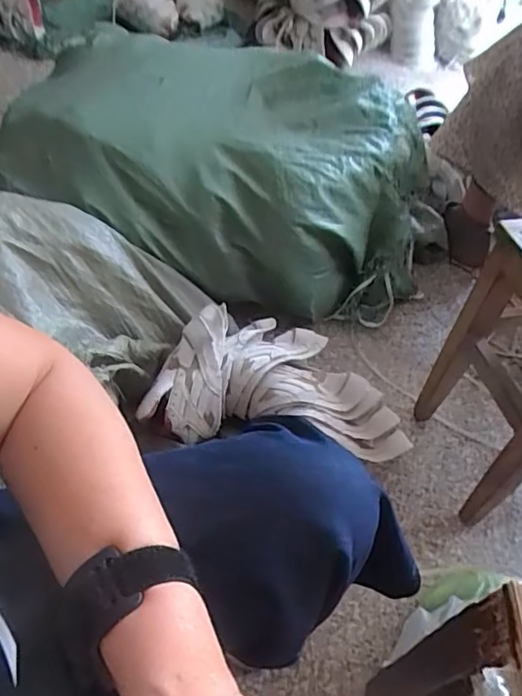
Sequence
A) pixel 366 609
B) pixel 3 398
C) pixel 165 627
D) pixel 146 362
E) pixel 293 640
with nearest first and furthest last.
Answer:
pixel 165 627
pixel 3 398
pixel 293 640
pixel 366 609
pixel 146 362

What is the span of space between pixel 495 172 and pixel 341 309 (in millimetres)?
437

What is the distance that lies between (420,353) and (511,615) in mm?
779

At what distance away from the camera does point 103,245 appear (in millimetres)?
914

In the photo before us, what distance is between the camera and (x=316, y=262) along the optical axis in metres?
0.989

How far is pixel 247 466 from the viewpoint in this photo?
0.388m

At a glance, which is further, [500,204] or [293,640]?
[500,204]

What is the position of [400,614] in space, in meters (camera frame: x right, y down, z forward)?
(0.200, 0.381, 0.803)

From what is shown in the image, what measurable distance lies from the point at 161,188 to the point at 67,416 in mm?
744

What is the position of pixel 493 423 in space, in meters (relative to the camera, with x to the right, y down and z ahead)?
(0.420, 0.136, 1.014)

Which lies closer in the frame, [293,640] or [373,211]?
[293,640]

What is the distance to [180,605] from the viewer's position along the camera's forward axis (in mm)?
254

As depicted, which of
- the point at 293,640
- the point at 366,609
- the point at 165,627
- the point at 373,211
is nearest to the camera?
the point at 165,627

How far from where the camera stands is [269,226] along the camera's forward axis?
3.176 ft

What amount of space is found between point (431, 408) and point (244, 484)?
2.205ft

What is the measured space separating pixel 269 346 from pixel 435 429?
34.0cm

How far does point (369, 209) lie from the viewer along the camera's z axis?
102.1cm

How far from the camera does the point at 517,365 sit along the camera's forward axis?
1.101 metres

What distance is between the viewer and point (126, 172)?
985 mm

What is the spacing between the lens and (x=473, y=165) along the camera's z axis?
3.859 ft

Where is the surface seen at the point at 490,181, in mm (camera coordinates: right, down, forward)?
(485, -353, 1188)

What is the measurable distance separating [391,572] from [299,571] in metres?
0.235

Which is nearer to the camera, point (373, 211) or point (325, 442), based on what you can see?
point (325, 442)
